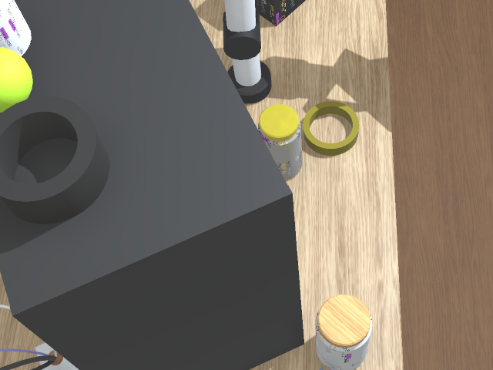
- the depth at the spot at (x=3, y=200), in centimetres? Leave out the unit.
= 65.4
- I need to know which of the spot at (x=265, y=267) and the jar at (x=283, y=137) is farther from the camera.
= jar at (x=283, y=137)
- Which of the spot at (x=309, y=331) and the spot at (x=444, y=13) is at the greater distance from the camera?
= spot at (x=444, y=13)
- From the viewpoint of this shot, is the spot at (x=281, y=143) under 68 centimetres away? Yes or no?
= no
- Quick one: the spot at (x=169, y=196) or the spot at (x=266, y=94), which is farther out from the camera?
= spot at (x=266, y=94)
